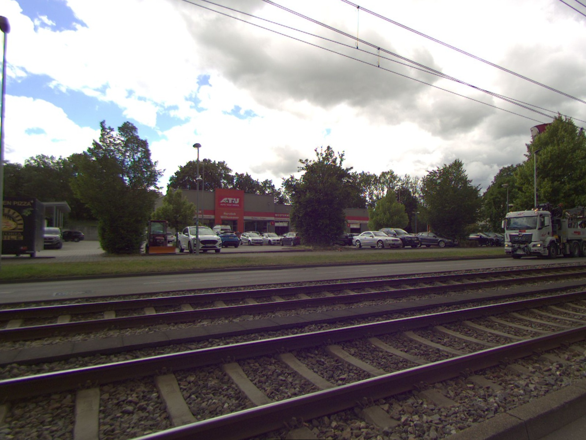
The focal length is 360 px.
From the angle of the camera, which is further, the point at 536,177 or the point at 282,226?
the point at 282,226

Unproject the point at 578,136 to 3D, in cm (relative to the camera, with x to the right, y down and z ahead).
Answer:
(2483, -697, 3046)

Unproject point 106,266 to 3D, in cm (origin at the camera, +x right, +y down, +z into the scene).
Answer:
(-702, 169, 1389)

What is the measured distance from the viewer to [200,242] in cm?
2129

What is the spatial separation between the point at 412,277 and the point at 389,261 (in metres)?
8.70

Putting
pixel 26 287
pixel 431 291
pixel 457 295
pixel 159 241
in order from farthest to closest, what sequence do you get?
pixel 159 241 → pixel 26 287 → pixel 431 291 → pixel 457 295

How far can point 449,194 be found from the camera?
33.1 metres

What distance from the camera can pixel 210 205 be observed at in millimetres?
61095

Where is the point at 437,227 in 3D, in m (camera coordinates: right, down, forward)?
(14.74, 0.77, 36.10)

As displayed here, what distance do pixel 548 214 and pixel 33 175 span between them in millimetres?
91145

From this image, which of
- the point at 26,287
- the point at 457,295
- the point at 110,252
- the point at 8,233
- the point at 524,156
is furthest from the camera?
the point at 524,156

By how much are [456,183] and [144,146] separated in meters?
27.8

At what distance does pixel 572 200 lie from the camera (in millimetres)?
29424

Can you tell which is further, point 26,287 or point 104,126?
point 104,126

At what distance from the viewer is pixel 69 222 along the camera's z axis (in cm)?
8177

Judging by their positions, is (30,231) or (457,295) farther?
(30,231)

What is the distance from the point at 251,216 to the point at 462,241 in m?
39.3

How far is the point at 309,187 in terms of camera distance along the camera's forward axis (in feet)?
93.9

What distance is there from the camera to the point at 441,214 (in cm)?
3429

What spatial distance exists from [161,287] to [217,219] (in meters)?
52.9

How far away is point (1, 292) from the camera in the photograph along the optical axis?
8956 millimetres

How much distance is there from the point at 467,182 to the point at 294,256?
25.2 meters

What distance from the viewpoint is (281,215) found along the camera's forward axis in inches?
2724
